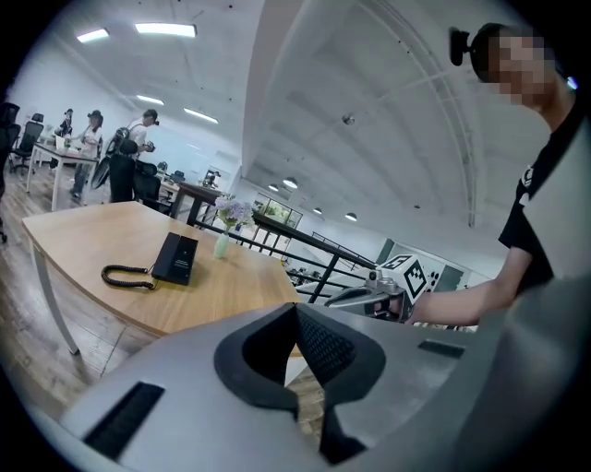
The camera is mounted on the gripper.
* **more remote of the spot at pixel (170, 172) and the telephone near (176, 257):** spot at pixel (170, 172)
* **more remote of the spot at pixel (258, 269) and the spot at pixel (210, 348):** spot at pixel (258, 269)
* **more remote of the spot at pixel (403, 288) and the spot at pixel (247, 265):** spot at pixel (247, 265)
